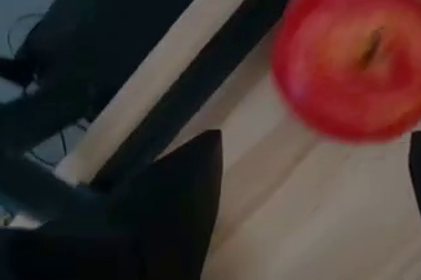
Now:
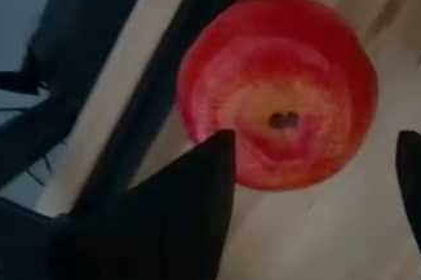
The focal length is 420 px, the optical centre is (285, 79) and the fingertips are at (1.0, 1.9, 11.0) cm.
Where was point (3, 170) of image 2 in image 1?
[28, 135]
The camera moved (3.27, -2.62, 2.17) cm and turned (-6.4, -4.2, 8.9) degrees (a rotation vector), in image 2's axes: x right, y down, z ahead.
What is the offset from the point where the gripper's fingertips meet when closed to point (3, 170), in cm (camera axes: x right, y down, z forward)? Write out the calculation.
Match in image 1: (28, 135)
Lens distortion: small
Corrected for the turn = (28, 135) rotated by (6.4, 4.2, -8.9) degrees = (79, 121)
Disparity in x = 79 - 3 = 76 px
Pixels from centre = 79 - 285 = -206 px
Depth = (focal length · move right - pixels from centre · move ahead) / disparity = (420 · 3.27 - (-206) · 2.17) / 76 = (1373.4 - (-447.02)) / 76 = 1820.42 / 76 = 24.0 cm
Right of the camera ≈ -16.4 cm
Down from the camera ≈ 5.3 cm
From the fingertips = (right, down, depth) - fingertips = (-16.4, 5.3, 24.0) - (1.0, 1.9, 11.0) = (-17.4, 3.4, 13.0) cm
Would the fingertips close on that exact spot? no
